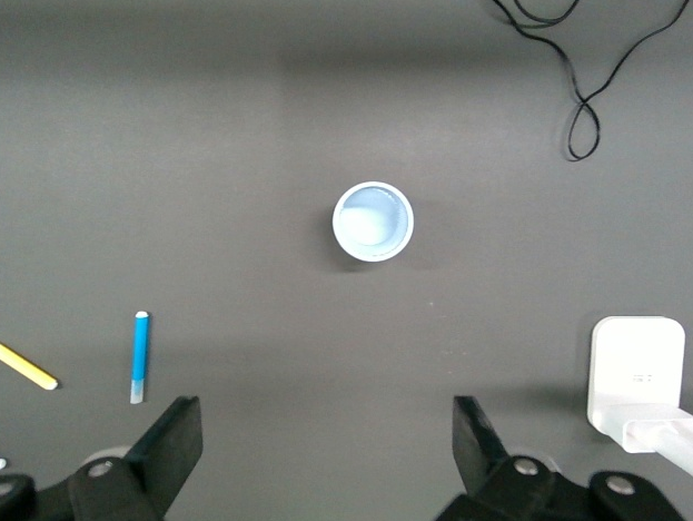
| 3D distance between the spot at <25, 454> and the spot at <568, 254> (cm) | 83.3 |
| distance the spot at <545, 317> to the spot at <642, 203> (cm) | 19.9 |
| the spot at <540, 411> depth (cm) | 61.0 |
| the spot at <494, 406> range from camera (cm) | 61.0 |
